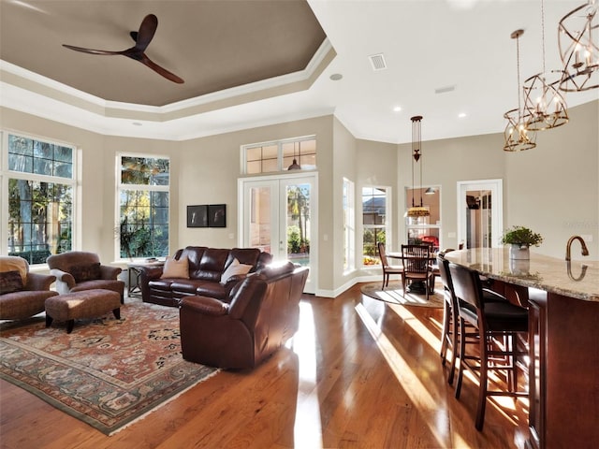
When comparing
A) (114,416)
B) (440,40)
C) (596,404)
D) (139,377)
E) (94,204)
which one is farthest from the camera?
(94,204)

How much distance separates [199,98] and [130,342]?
4429 mm

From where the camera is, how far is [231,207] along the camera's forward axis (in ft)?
21.1

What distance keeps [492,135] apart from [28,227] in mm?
9581

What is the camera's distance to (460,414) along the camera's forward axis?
2.04 meters

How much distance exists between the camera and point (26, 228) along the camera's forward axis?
534 centimetres

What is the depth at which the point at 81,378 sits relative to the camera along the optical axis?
2.50 meters

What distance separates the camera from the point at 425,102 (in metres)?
5.19

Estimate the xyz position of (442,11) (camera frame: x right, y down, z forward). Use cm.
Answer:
(144, -216, 299)

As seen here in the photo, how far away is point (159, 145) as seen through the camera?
696 cm

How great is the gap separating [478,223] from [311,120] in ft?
15.1

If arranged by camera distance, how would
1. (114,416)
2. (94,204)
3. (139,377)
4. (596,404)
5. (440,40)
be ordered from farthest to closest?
(94,204)
(440,40)
(139,377)
(114,416)
(596,404)

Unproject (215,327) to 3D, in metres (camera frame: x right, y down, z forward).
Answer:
(-0.75, 0.92, 2.63)

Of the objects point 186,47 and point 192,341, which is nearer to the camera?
point 192,341

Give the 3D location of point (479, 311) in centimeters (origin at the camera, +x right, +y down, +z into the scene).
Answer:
(117, 56, 192)

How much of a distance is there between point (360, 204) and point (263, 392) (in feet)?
17.3

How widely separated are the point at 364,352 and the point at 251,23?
13.0 feet

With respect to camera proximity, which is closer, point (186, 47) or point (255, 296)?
point (255, 296)

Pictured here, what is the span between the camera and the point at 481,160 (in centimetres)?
674

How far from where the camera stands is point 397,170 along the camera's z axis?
24.4 feet

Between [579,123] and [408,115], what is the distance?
9.62ft

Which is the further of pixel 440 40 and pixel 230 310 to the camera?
pixel 440 40

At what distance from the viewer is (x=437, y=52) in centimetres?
369
